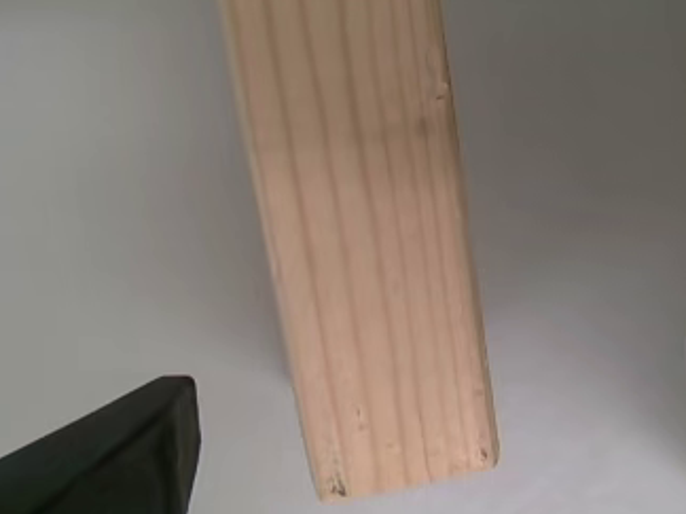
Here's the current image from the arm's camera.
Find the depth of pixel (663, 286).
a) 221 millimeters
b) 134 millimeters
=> a) 221 millimeters
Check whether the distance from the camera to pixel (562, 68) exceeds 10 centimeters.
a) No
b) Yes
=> b) Yes
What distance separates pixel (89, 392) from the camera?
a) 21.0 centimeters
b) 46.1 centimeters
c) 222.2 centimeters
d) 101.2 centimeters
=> a) 21.0 centimeters
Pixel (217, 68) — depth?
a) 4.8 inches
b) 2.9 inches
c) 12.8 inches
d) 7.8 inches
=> d) 7.8 inches
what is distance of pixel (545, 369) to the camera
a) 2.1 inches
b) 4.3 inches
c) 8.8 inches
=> c) 8.8 inches
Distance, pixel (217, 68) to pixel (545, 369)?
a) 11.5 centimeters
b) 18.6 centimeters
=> a) 11.5 centimeters
